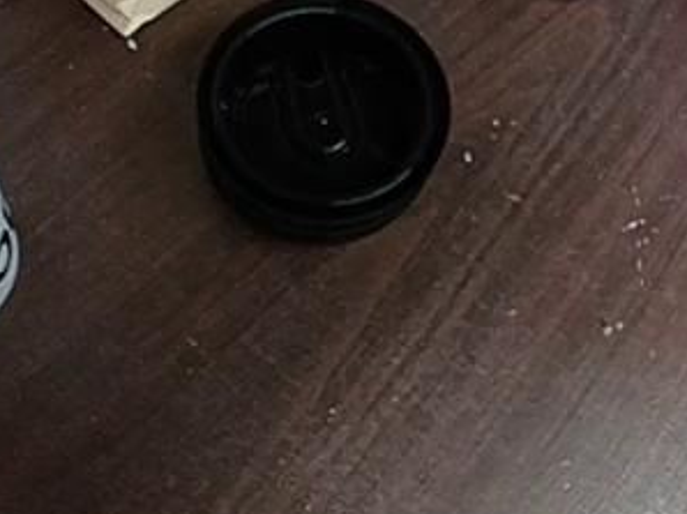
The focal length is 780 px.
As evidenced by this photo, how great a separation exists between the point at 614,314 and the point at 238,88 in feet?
0.554

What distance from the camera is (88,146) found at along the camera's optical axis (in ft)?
0.987

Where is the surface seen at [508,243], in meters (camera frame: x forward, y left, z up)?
(0.302, -0.065, 0.005)

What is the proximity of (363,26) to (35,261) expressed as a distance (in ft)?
0.501

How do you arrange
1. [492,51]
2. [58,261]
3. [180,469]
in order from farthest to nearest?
1. [492,51]
2. [58,261]
3. [180,469]

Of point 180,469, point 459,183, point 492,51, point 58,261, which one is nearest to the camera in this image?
point 180,469

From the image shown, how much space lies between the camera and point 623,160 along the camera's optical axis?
32.0 cm

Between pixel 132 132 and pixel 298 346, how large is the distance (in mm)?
109

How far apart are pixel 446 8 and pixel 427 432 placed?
0.190m

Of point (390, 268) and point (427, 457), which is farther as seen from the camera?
point (390, 268)

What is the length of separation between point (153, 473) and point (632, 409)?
0.179 m

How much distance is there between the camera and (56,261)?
28.3 cm

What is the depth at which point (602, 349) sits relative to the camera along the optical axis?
28.9 cm

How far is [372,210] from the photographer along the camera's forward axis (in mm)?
258

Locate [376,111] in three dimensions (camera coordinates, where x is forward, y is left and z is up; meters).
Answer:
(0.286, -0.012, 0.054)

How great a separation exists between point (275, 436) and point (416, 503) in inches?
2.13

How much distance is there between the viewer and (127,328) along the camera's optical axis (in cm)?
27.8

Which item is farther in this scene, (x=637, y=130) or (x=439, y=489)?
(x=637, y=130)

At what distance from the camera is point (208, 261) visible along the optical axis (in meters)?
0.289

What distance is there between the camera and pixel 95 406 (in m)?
0.267

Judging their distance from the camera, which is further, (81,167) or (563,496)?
(81,167)

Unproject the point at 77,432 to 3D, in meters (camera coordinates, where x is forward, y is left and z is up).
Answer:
(0.263, 0.095, -0.063)

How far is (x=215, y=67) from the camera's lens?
264 mm
